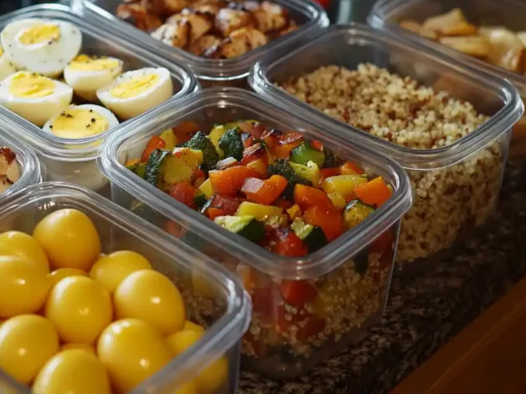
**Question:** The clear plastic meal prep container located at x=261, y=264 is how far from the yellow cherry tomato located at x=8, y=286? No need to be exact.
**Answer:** 12 cm

